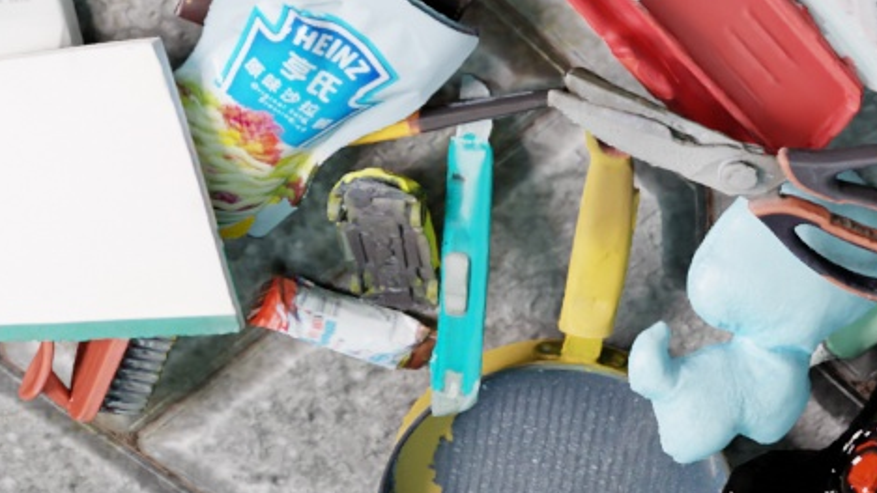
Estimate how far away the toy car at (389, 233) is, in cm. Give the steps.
Opposite edges: (367, 167), (411, 313)
Actual span ≈ 7.7 cm
Span in pixels = sqrt((411 - 367)^2 + (313 - 167)^2) = 152 px
Focal length ≈ 1720 px
Distance from the camera = focal length * actual span / span in pixels = 1720 * 7.7 / 152 = 87.1 cm
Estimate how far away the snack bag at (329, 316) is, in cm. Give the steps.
Opposite edges: (261, 296), (430, 353)
Actual span ≈ 9.5 cm
Span in pixels = sqrt((430 - 261)^2 + (353 - 296)^2) = 178 px
Distance from the camera = focal length * actual span / span in pixels = 1720 * 9.5 / 178 = 91.8 cm
